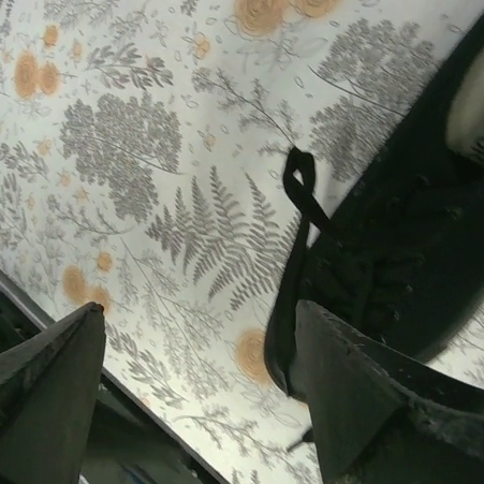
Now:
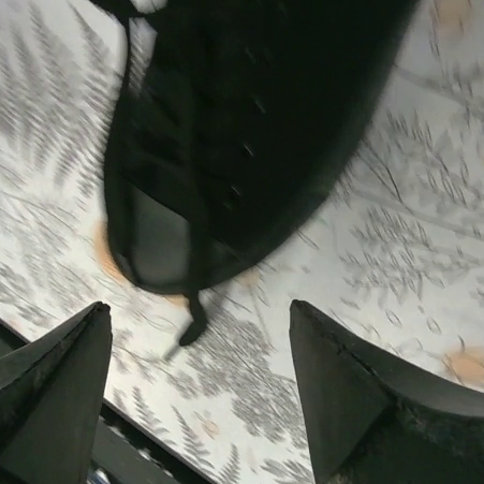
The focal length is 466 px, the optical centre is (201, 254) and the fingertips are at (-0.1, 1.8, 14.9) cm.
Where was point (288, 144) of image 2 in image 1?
[427, 314]
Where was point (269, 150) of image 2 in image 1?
[412, 316]
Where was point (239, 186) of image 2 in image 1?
[386, 337]
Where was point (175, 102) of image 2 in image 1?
[344, 272]
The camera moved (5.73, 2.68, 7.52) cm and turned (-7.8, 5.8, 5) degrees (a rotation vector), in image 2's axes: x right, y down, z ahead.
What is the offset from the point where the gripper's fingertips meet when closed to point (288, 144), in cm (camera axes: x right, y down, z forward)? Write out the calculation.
Match in image 1: (427, 314)
Lens distortion: small
Without the rotation = (427, 314) rotated by (7.8, -5.8, -5) degrees = (372, 232)
Shift in y = 232 - 144 = 88 px
Pixels from centre = 232 - 254 = -22 px
Depth = (focal length * move down - pixels from centre * move ahead) / shift = (466 * 2.68 - (-22) * 7.52) / 88 = (1248.88 - (-165.44)) / 88 = 1414.32 / 88 = 16.1 cm
Right of the camera = (x - centre x) * depth / focal length = (288 - 201) * 16.1 / 466 = 3.0 cm
Down from the camera = (y - centre y) * depth / focal length = (144 - 254) * 16.1 / 466 = -3.8 cm
Offset = (right, down, depth) - fingertips = (3.0, -3.8, 16.1) - (-0.1, 1.8, 14.9) = (3.1, -5.6, 1.2) cm
Between the fingers? no
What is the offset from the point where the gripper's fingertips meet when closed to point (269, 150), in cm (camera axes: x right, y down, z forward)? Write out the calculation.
Match in image 1: (412, 316)
Lens distortion: small
Without the rotation = (412, 316) rotated by (7.8, -5.8, -5) degrees = (358, 235)
Shift in x = 358 - 269 = 89 px
Pixels from centre = 358 - 201 = 157 px
Depth = (focal length * move right - pixels from centre * move ahead) / shift = (466 * 5.73 - 157 * 7.52) / 89 = (2670.18 - 1180.64) / 89 = 1489.54 / 89 = 16.7 cm
Right of the camera = (x - centre x) * depth / focal length = (269 - 201) * 16.7 / 466 = 2.4 cm
Down from the camera = (y - centre y) * depth / focal length = (150 - 254) * 16.7 / 466 = -3.7 cm
Offset = (right, down, depth) - fingertips = (2.4, -3.7, 16.7) - (-0.1, 1.8, 14.9) = (2.5, -5.5, 1.8) cm
Between the fingers? no
